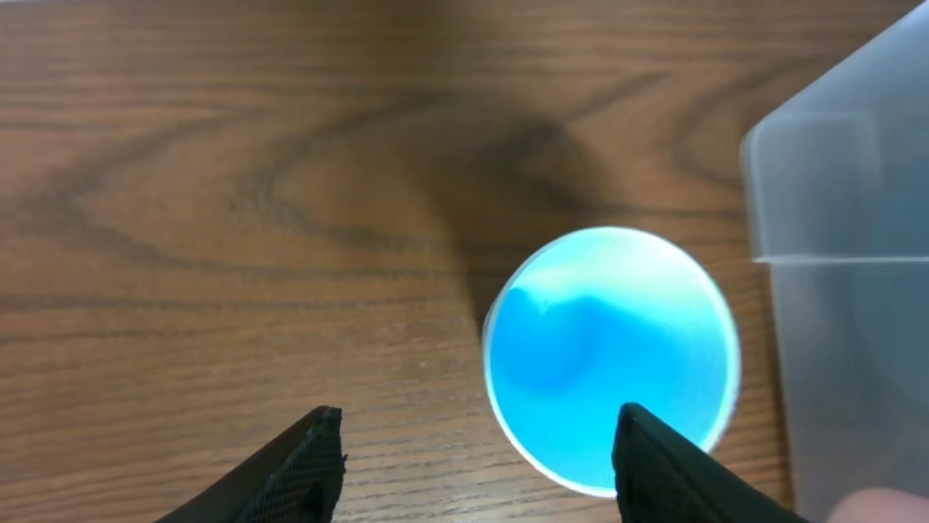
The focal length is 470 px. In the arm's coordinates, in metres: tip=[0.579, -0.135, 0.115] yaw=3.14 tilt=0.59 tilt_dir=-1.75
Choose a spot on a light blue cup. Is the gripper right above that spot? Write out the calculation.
Light blue cup: at (611, 334)
Spot straight below the gripper: (432, 369)
Error right in the image ≈ 0.074 m
Error up in the image ≈ 0.016 m
Image right, in the arm's axes = (cos(yaw), sin(yaw)) = (cos(3.14), sin(3.14)) = (-1.000, 0.002)
Image up, in the arm's axes = (-sin(yaw), cos(yaw)) = (-0.002, -1.000)
Move = error right × image right + error up × image up = 0.074 × (-1.000, 0.002) + 0.016 × (-0.002, -1.000) = (-0.074, -0.016) m
New position = tip + move = (0.579, -0.135) + (-0.074, -0.016) = (0.505, -0.151) m
Distance to move = √((-0.074)² + (-0.016)²) = 0.076 m
Lined up (within 0.02 m)? 0.076 ≥ 0.02, so no
